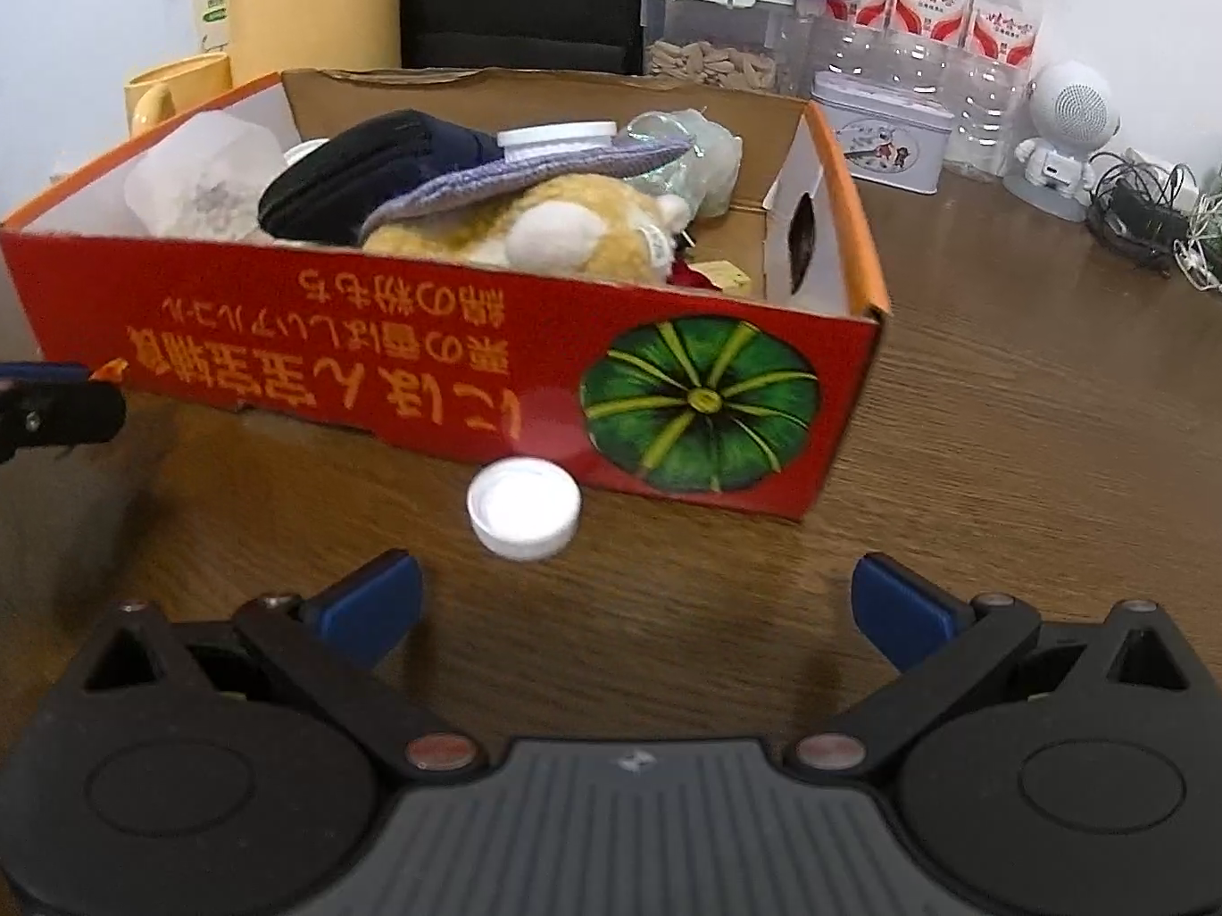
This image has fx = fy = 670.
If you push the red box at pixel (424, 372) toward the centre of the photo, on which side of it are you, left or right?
left
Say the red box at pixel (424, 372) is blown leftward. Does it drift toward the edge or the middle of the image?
the edge
